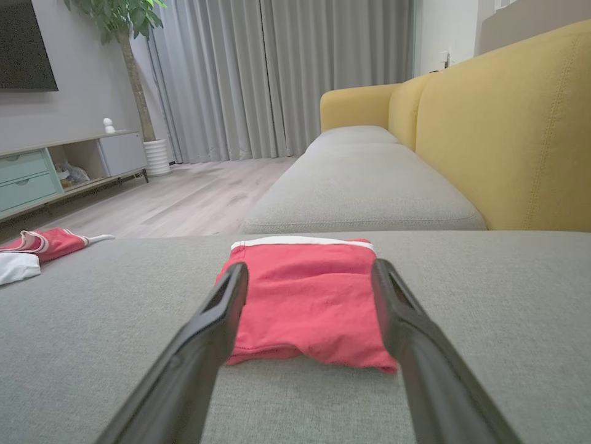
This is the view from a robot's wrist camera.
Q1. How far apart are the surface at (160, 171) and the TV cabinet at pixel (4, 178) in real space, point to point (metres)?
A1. 1.65

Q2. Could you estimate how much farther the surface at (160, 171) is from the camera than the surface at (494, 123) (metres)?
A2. 2.79

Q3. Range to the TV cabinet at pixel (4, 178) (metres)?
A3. 1.85

